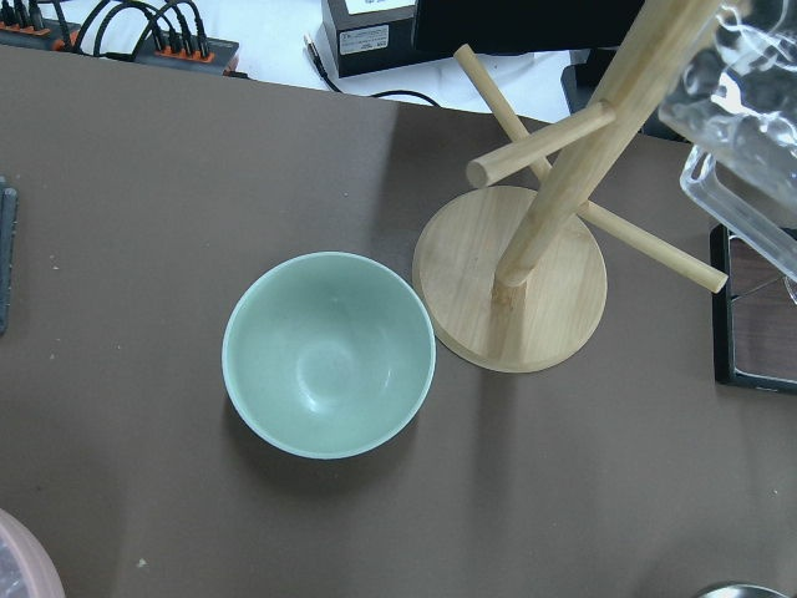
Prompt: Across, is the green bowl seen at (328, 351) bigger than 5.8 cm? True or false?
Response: true

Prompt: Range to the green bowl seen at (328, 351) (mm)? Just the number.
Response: 413

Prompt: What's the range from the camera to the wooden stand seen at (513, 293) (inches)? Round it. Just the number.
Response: 17

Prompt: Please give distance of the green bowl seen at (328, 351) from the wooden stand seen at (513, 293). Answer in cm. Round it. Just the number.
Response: 14

